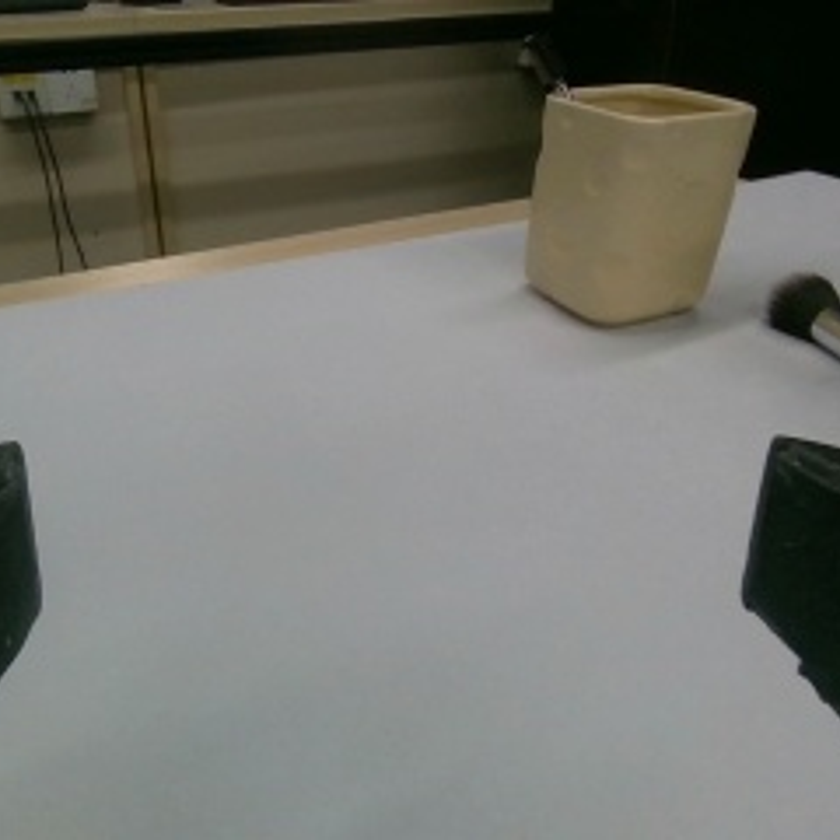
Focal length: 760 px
A hand reaching in from which edge of the photo is more likely to knock the beige cup, left or right?

Right

Laying a cloth over one half of the frame, left or right, which half leaves the beige cup covered?

Right

